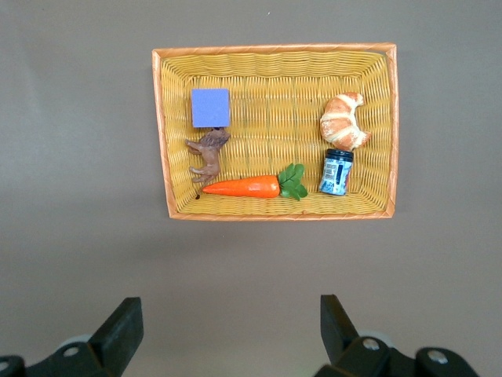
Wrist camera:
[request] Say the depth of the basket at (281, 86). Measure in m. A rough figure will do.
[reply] 0.55 m.
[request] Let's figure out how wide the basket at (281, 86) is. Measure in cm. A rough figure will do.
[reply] 39 cm.
